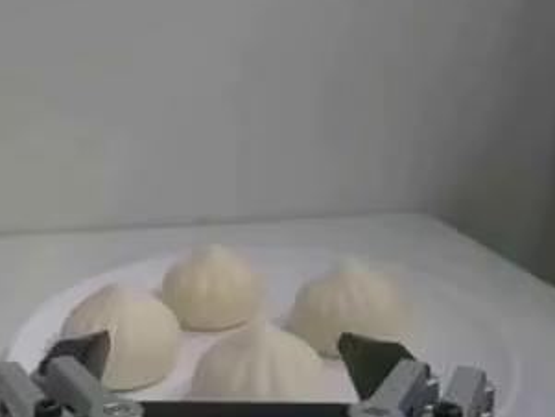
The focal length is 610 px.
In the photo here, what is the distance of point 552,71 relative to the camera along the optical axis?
0.818 metres

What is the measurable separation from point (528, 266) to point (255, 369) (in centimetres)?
67.9

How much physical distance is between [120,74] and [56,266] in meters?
0.229

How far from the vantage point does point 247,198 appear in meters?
0.743

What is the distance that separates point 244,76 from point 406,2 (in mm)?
210

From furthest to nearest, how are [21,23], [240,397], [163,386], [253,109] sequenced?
[253,109] → [21,23] → [163,386] → [240,397]

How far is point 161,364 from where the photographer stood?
0.359 m

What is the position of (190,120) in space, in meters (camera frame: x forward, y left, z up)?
(0.699, 0.101, 0.101)

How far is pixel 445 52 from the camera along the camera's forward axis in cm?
76.8

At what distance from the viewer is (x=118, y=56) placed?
0.659 meters

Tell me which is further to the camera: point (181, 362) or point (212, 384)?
point (181, 362)

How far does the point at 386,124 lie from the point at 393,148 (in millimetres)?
33

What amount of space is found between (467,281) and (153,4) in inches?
16.72

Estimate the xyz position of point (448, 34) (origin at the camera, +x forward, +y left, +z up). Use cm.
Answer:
(76.3, -20.2, 20.9)

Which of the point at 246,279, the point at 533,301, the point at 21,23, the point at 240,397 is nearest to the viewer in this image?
the point at 240,397

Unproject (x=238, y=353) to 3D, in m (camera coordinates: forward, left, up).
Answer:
(0.323, 0.021, -0.076)

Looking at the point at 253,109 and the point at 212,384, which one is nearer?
the point at 212,384

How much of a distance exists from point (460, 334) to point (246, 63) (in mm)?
396

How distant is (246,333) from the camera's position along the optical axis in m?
0.337

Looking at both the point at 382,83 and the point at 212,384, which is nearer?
the point at 212,384

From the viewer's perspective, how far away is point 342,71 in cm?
73.5

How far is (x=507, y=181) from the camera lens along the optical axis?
845 millimetres

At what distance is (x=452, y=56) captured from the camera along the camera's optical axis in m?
0.772
